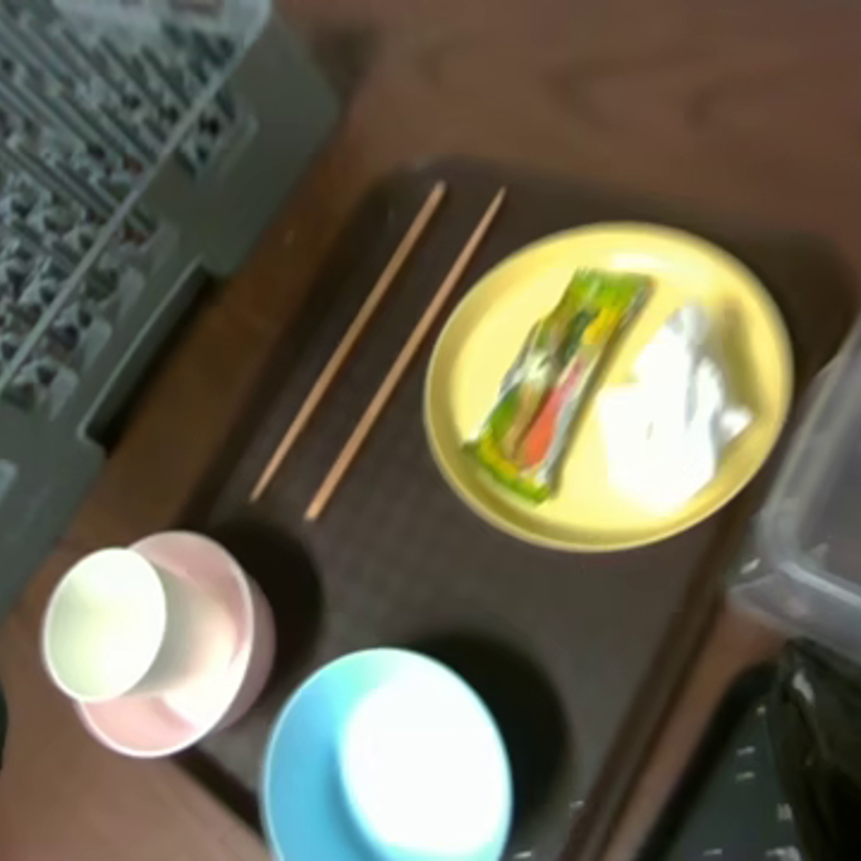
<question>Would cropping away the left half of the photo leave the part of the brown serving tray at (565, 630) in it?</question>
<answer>yes</answer>
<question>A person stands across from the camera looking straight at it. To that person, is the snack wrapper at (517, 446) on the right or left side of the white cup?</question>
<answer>left</answer>
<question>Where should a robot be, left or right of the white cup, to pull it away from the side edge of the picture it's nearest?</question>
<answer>right</answer>
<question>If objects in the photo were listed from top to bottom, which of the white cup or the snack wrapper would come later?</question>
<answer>the white cup</answer>
